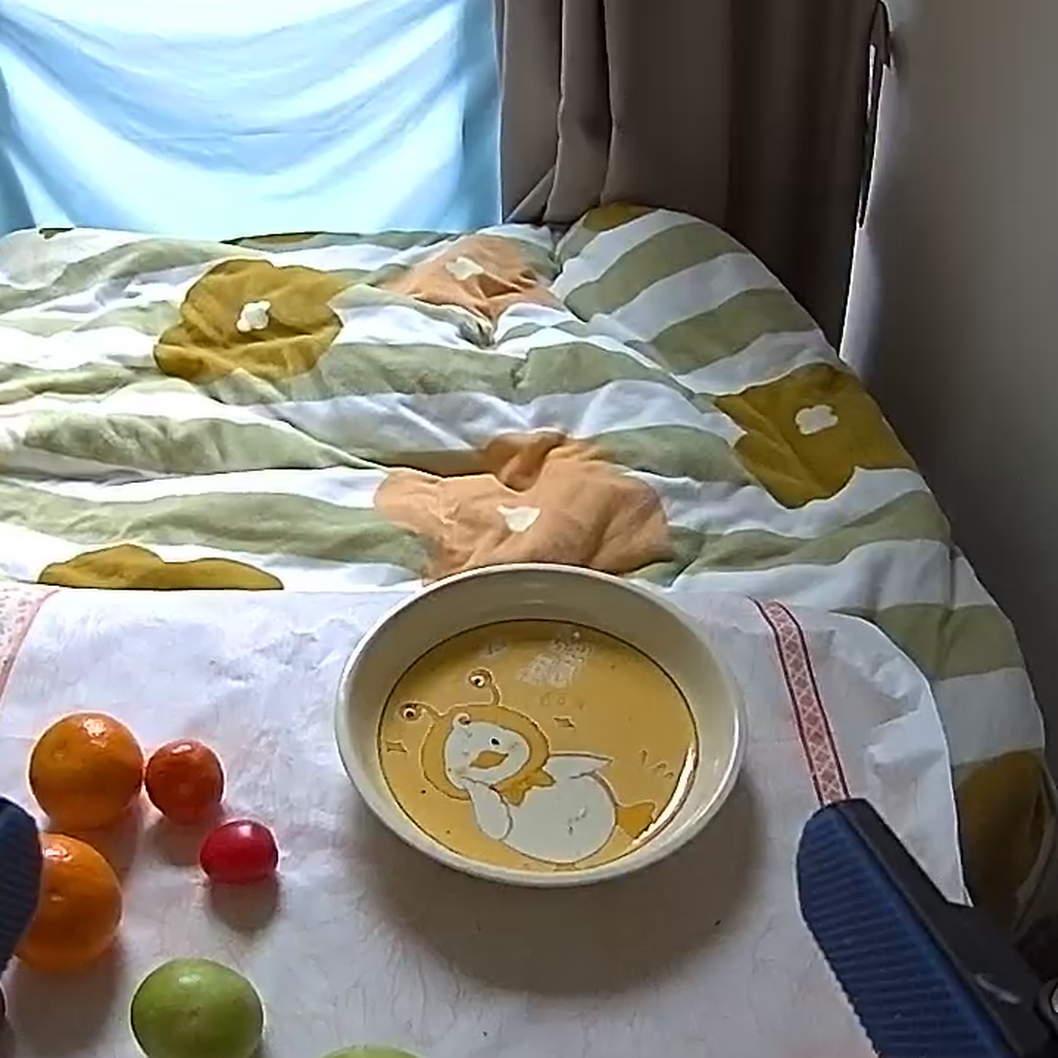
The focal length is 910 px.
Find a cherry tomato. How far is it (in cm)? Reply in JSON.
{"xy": [236, 851], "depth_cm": 38.0}
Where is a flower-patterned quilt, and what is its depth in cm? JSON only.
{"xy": [612, 393], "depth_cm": 95.1}
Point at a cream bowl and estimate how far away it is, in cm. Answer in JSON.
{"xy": [523, 592], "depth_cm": 50.0}
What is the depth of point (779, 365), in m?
1.020
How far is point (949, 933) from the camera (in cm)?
7.8
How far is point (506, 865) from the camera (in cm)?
38.6
